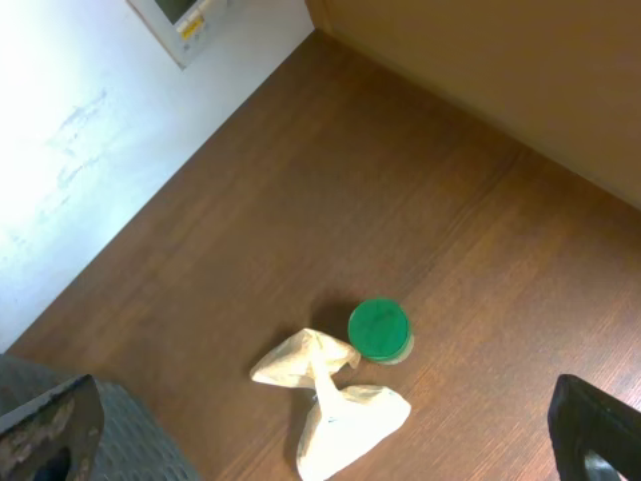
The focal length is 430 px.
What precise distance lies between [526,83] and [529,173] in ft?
0.40

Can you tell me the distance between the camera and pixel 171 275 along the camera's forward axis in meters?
0.65

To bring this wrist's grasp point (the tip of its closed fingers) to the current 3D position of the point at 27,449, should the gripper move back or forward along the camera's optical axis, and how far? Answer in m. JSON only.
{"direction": "back", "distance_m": 0.022}

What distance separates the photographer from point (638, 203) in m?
0.51

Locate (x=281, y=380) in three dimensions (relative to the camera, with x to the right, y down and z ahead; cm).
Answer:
(-4.6, 16.4, 51.3)

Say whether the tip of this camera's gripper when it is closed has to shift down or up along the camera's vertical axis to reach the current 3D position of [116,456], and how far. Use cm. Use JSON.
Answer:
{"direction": "down", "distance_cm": 18.4}

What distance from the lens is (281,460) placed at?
521 millimetres

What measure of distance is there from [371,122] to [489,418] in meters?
0.43

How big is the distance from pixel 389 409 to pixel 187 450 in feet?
0.88

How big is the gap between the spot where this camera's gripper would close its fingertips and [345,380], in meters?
0.46

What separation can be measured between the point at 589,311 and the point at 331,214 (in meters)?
0.34

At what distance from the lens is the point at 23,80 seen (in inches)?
18.88

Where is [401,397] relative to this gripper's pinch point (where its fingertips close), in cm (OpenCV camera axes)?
(9.3, 14.9, 41.1)

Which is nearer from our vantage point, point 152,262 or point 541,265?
point 541,265

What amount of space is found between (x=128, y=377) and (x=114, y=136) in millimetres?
335

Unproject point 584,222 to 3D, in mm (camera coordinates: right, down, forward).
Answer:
(324, -22, 522)

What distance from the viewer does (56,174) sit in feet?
1.88

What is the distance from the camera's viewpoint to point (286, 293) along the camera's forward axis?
1.949 feet

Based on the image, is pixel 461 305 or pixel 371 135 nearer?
pixel 461 305

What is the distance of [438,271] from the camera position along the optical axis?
548 millimetres

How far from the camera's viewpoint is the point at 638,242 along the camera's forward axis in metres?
0.50

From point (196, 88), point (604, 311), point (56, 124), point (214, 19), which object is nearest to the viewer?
point (604, 311)

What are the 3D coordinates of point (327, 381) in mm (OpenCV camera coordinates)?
(8, 153, 470)

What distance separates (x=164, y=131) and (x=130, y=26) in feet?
0.53

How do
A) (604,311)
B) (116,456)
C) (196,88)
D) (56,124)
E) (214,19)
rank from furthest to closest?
(196,88)
(214,19)
(56,124)
(604,311)
(116,456)

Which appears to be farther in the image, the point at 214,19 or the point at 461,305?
the point at 214,19

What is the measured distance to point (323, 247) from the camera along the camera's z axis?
1.976 feet
